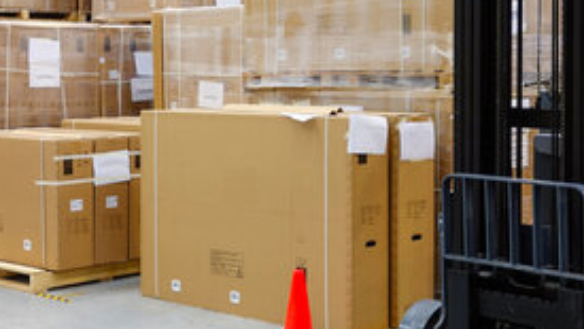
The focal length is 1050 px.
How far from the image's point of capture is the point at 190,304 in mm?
5809

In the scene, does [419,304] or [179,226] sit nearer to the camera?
[419,304]

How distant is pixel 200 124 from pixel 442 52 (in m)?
1.34

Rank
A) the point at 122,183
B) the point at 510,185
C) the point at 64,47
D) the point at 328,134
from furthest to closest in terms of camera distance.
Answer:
the point at 64,47, the point at 122,183, the point at 328,134, the point at 510,185

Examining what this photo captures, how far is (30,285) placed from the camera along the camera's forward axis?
6.38 metres

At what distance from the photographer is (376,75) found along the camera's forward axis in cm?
563

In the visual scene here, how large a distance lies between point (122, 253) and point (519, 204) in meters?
3.45

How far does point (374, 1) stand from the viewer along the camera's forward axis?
5593 millimetres

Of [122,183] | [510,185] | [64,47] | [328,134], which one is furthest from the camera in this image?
[64,47]

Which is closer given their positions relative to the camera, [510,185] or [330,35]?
[510,185]

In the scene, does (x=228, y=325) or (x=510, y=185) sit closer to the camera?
(x=510, y=185)

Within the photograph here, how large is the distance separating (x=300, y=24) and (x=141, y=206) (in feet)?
4.67

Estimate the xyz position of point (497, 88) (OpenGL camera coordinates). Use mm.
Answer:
(783, 290, -3932)

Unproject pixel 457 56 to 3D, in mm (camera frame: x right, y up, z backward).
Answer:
(636, 416, -3977)

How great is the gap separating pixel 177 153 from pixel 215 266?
2.15 feet

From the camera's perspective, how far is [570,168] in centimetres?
368

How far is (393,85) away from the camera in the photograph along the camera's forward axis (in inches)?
219

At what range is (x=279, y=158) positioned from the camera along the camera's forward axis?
5.23 metres

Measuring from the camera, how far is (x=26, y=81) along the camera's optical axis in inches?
316

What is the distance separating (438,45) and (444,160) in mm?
619

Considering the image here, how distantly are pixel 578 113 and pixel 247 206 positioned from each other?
2.19 m

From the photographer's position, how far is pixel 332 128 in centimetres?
499

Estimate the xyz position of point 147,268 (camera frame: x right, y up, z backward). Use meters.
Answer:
(-0.82, -0.59, -6.05)
